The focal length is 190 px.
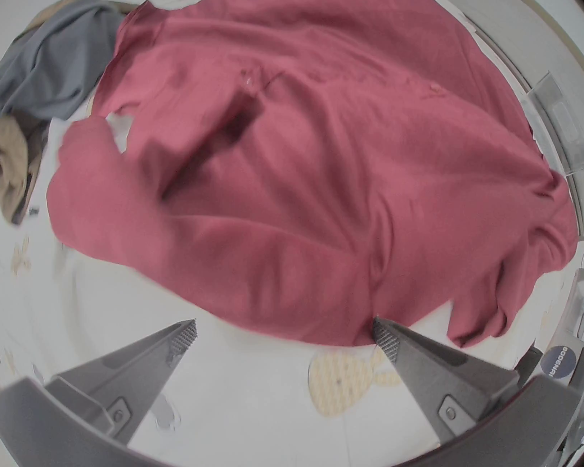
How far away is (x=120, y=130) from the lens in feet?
0.42

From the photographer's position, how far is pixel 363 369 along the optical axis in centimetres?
12.1

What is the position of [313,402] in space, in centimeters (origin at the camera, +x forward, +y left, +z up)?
(11.3, -1.9, -13.0)

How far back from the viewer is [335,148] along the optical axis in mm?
120

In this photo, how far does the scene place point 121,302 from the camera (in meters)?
0.11

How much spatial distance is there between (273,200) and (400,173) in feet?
0.32

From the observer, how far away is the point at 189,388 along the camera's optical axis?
0.347ft

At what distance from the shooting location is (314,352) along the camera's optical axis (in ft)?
0.39

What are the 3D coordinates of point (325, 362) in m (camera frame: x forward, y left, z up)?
(0.119, -0.025, -0.093)

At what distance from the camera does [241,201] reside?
4.64 inches

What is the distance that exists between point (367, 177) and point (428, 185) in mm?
55

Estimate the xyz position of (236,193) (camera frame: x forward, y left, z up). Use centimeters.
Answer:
(11.8, 3.6, 2.6)

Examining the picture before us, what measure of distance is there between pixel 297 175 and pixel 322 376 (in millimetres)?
145

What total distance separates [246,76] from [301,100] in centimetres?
5.4

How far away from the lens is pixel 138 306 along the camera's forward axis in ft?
0.36

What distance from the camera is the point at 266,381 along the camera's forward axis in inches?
4.45

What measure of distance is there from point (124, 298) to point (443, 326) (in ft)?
0.89

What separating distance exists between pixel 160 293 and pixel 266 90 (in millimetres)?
177
